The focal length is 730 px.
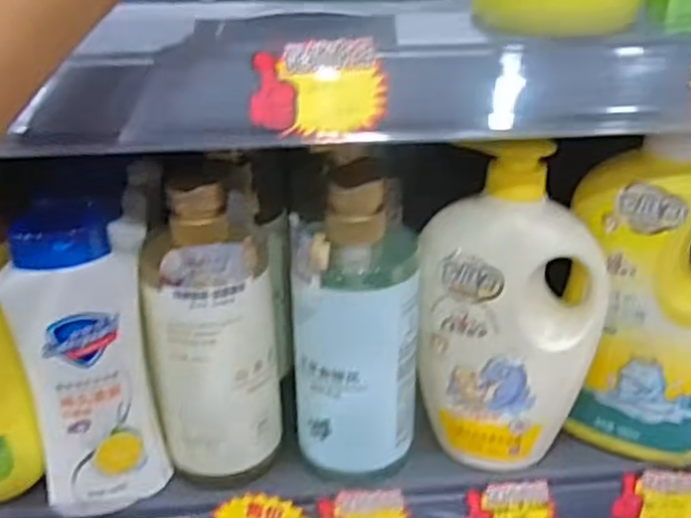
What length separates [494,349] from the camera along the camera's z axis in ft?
1.54

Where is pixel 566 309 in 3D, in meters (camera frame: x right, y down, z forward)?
(0.147, 0.034, 0.486)

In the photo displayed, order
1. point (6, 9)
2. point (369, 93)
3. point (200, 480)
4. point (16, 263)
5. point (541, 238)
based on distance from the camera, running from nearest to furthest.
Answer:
1. point (6, 9)
2. point (369, 93)
3. point (16, 263)
4. point (541, 238)
5. point (200, 480)

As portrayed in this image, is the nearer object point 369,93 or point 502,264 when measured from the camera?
point 369,93

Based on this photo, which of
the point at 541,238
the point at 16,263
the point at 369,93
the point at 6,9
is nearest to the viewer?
the point at 6,9

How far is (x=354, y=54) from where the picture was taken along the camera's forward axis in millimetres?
346

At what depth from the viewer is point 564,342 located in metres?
0.46

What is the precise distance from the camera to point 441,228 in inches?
18.61

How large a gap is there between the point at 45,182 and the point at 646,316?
16.50 inches

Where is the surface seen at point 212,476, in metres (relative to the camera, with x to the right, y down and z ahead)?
(-0.093, 0.151, 0.512)

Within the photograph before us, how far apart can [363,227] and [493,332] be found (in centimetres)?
10.6

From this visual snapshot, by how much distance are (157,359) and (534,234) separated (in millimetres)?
249

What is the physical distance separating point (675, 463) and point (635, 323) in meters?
0.11

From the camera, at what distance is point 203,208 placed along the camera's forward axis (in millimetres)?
440

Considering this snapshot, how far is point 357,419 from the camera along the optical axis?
0.48 m

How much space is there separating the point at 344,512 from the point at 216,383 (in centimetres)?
12.7

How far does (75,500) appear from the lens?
0.48m

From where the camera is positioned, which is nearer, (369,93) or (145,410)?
(369,93)

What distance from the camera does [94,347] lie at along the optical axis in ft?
1.43

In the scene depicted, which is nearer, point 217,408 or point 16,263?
point 16,263

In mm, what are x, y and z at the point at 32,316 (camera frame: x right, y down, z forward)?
(-178, 33, 420)

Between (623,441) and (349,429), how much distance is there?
19.9cm

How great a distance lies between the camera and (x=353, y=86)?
347 mm
